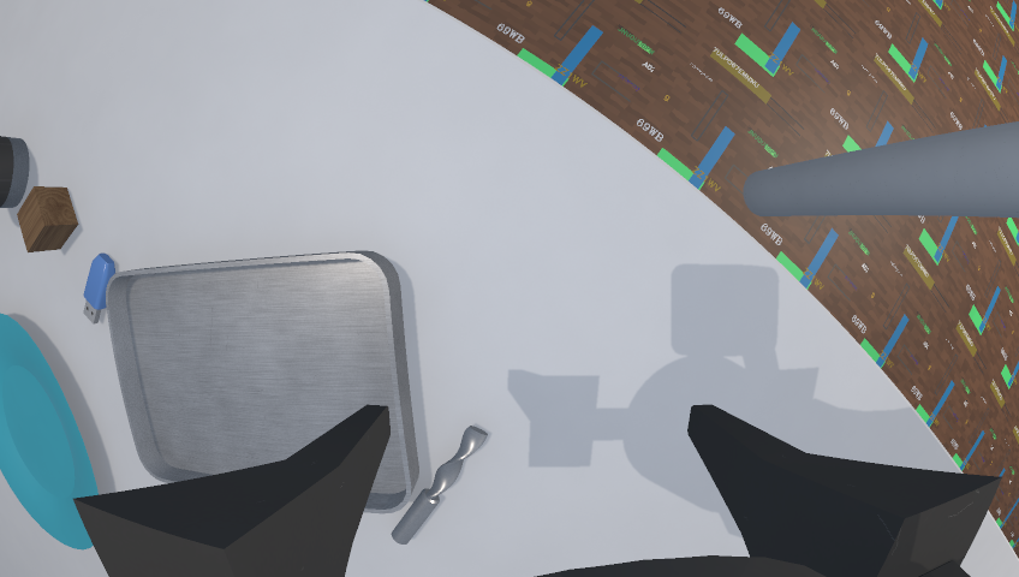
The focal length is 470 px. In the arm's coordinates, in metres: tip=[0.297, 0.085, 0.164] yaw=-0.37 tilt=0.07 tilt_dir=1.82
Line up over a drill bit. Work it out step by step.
Drill bit: at (439, 485)
Where the gripper would land: (535, 341)
Offset right in the image ≈ -0.042 m
Offset up in the image ≈ -0.069 m
Image right, in the arm's axes = (cos(yaw), sin(yaw)) = (cos(-0.37), sin(-0.37)) = (0.932, -0.362)
Image up, in the arm's axes = (-sin(yaw), cos(yaw)) = (0.362, 0.932)
Move = offset right × image right + offset up × image up = -0.042 × (0.932, -0.362) + (-0.069) × (0.362, 0.932) = (-0.064, -0.049) m
New position = tip + move = (0.297, 0.085) + (-0.064, -0.049) = (0.233, 0.036) m
Distance to move = √((-0.064)² + (-0.049)²) = 0.081 m
Lined up already (within 0.02 m)? 0.081 ≥ 0.02, so no
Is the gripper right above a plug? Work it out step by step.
Plug: at (97, 286)
Where the gripper would land: (535, 341)
Offset right in the image ≈ -0.244 m
Offset up in the image ≈ 0.020 m
Image right, in the arm's axes = (cos(yaw), sin(yaw)) = (cos(-0.37), sin(-0.37)) = (0.932, -0.362)
Image up, in the arm's axes = (-sin(yaw), cos(yaw)) = (0.362, 0.932)
Move = offset right × image right + offset up × image up = -0.244 × (0.932, -0.362) + 0.020 × (0.362, 0.932) = (-0.220, 0.107) m
New position = tip + move = (0.297, 0.085) + (-0.220, 0.107) = (0.077, 0.192) m
Distance to move = √((-0.220)² + 0.107²) = 0.245 m
Lined up (within 0.02 m)? 0.245 ≥ 0.02, so no
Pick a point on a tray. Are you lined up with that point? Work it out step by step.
Tray: at (262, 362)
Where the gripper would land: (535, 341)
Offset right in the image ≈ -0.129 m
Offset up in the image ≈ -0.016 m
Image right, in the arm's axes = (cos(yaw), sin(yaw)) = (cos(-0.37), sin(-0.37)) = (0.932, -0.362)
Image up, in the arm's axes = (-sin(yaw), cos(yaw)) = (0.362, 0.932)
Move = offset right × image right + offset up × image up = -0.129 × (0.932, -0.362) + (-0.016) × (0.362, 0.932) = (-0.126, 0.032) m
New position = tip + move = (0.297, 0.085) + (-0.126, 0.032) = (0.171, 0.117) m
Distance to move = √((-0.126)² + 0.032²) = 0.130 m
Lined up (within 0.02 m)? 0.130 ≥ 0.02, so no
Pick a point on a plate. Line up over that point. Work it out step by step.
Plate: at (41, 440)
Where the gripper would land: (535, 341)
Offset right in the image ≈ -0.371 m
Offset up in the image ≈ -0.103 m
Image right, in the arm's axes = (cos(yaw), sin(yaw)) = (cos(-0.37), sin(-0.37)) = (0.932, -0.362)
Image up, in the arm's axes = (-sin(yaw), cos(yaw)) = (0.362, 0.932)
Move = offset right × image right + offset up × image up = -0.371 × (0.932, -0.362) + (-0.103) × (0.362, 0.932) = (-0.383, 0.038) m
New position = tip + move = (0.297, 0.085) + (-0.383, 0.038) = (-0.086, 0.123) m
Distance to move = √((-0.383)² + 0.038²) = 0.385 m
Lined up already (within 0.02 m)? 0.385 ≥ 0.02, so no
